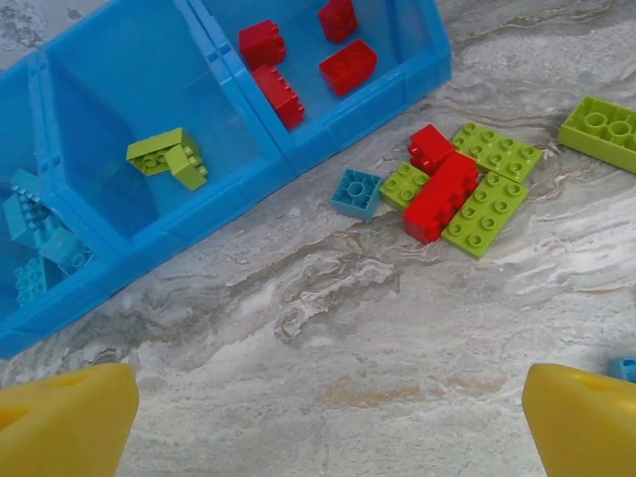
Q1. Do you know how wide the small blue square at (356, 192) is? Report lengths in cm. Reply in plain English.
A1. About 3.7cm, judging by the image.

Q2. Need depth of the small blue square at (356, 192) from the camera. Report lengths in cm. Reply in plain English.
A2. The camera is 31.5cm from the small blue square at (356, 192).

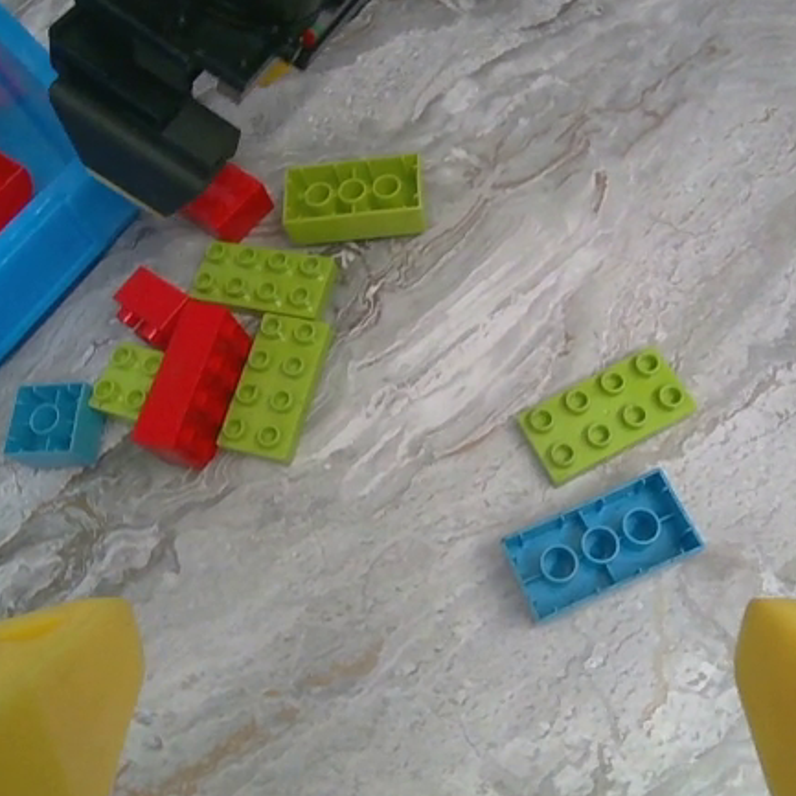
Q3. Do you know how wide the lime green brick at (605, 412) is? Report lengths in cm. Reply in plain English.
A3. About 3.3cm, judging by the image.

Q4. Need depth of the lime green brick at (605, 412) from the camera. Report lengths in cm. Reply in plain English.
A4. The camera is 28.5cm from the lime green brick at (605, 412).

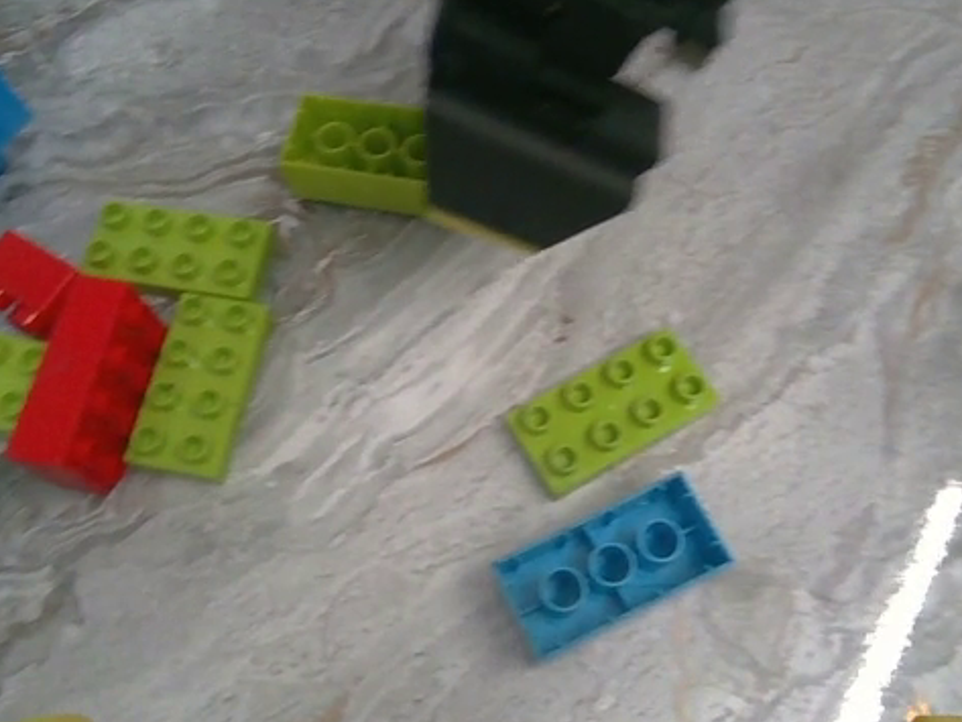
Q5. Do you know how wide the lime plate at (615, 409) is? Report lengths in cm. Reply in plain English.
A5. About 3.3cm, judging by the image.

Q6. Need depth of the upturned blue brick at (615, 564) from the camera. Report lengths in cm. Reply in plain English.
A6. The camera is 23.8cm from the upturned blue brick at (615, 564).

